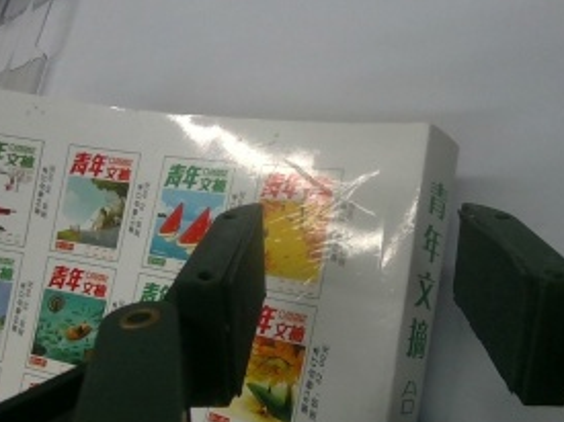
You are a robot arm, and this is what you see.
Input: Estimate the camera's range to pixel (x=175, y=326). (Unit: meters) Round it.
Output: 0.06 meters.
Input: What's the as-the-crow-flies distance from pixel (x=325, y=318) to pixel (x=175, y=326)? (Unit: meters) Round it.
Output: 0.06 meters.
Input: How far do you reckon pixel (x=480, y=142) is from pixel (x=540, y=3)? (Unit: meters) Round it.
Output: 0.05 meters.
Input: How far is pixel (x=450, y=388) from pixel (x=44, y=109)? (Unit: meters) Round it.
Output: 0.16 meters.
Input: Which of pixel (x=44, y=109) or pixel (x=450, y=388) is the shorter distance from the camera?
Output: Pixel (x=450, y=388).
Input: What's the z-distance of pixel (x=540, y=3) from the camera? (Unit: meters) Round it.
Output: 0.14 meters.
